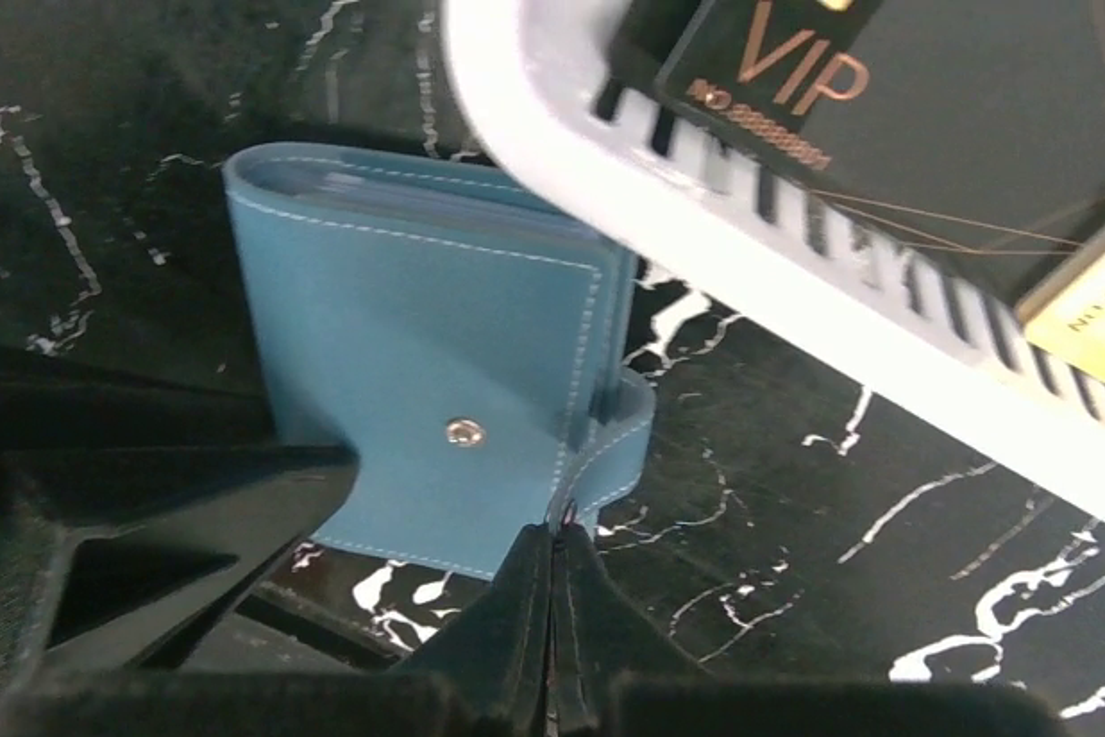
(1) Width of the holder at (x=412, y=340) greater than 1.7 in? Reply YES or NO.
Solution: YES
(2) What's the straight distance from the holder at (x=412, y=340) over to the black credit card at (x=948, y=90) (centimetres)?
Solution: 10.3 cm
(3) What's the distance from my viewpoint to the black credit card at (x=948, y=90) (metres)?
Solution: 0.112 m
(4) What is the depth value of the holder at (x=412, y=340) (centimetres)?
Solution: 15.8 cm
